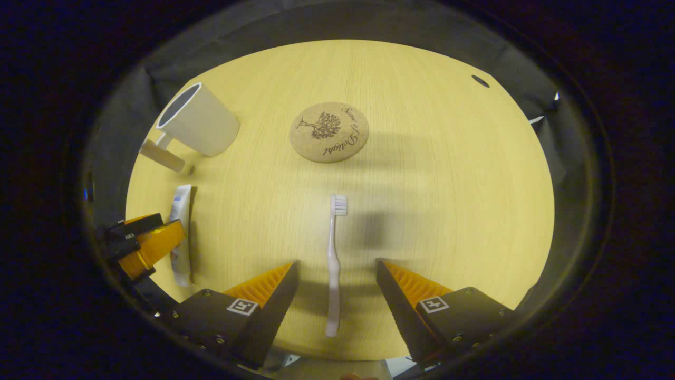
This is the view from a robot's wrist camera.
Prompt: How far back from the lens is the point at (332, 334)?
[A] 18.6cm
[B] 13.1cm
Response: B

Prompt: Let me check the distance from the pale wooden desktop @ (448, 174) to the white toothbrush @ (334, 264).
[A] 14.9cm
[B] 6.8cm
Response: A

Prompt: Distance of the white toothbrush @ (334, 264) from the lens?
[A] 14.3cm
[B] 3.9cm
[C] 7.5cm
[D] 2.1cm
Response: A

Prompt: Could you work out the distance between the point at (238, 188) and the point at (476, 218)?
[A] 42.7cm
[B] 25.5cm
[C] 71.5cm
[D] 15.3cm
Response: B

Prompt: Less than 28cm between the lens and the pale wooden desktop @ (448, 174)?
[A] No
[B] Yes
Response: B

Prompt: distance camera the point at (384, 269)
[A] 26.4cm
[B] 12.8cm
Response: B

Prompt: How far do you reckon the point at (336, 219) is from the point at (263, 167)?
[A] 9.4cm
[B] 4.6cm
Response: A

